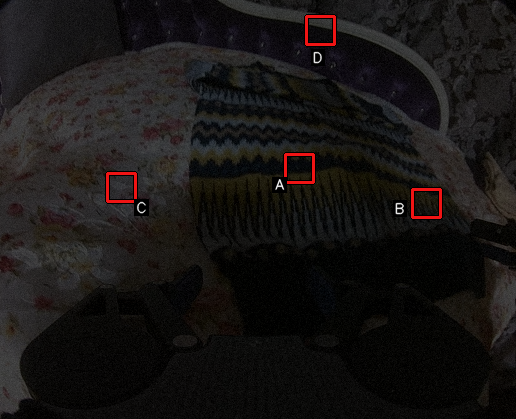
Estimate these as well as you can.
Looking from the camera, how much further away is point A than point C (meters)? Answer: 0.067
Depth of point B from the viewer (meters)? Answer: 0.257
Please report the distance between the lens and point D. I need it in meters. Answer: 0.472
